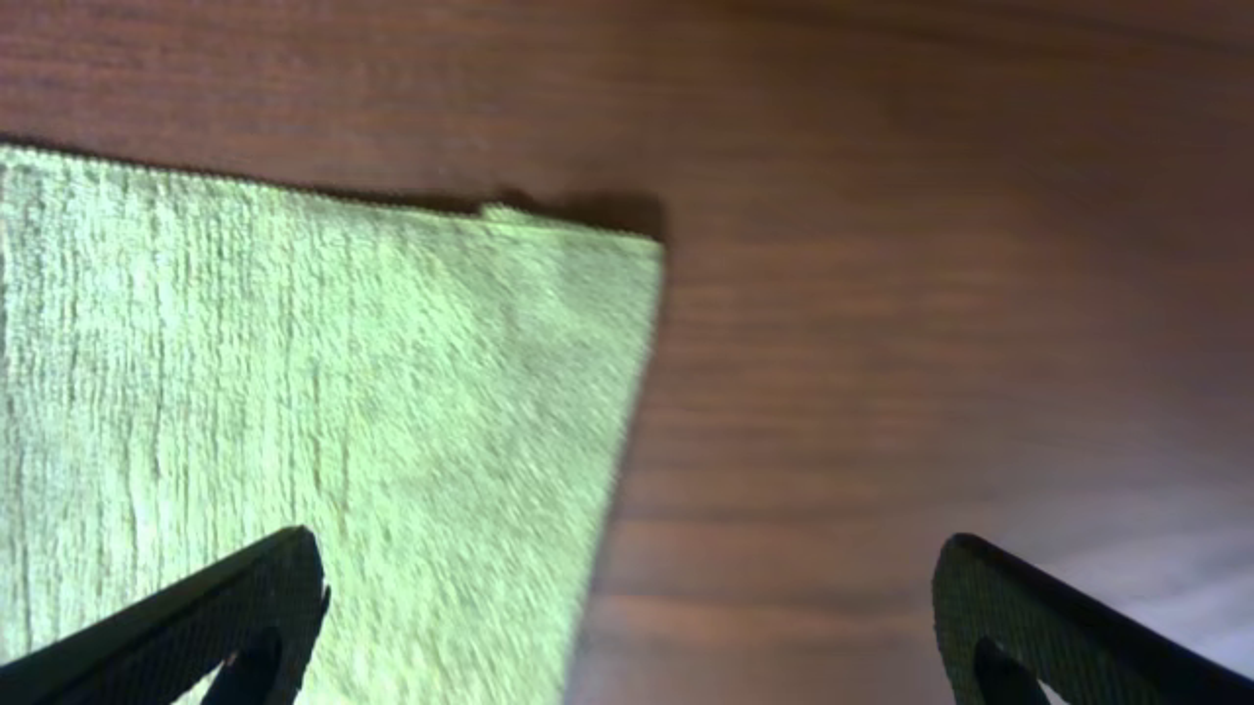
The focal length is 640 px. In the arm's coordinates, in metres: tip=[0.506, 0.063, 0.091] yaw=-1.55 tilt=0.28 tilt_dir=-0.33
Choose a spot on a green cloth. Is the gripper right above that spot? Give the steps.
Green cloth: pixel (324, 363)
Going straight down, the gripper lands at: (590, 413)
Error right in the image ≈ -0.076 m
Error up in the image ≈ 0.017 m
Image right, in the arm's axes = (cos(yaw), sin(yaw)) = (cos(-1.55), sin(-1.55)) = (0.021, -1.000)
Image up, in the arm's axes = (-sin(yaw), cos(yaw)) = (1.000, 0.021)
Move = error right × image right + error up × image up = -0.076 × (0.021, -1.000) + 0.017 × (1.000, 0.021) = (0.015, 0.076) m
New position = tip + move = (0.506, 0.063) + (0.015, 0.076) = (0.521, 0.139) m
Distance to move = √(0.015² + 0.076²) = 0.077 m
Lined up (within 0.02 m)? 0.077 ≥ 0.02, so no
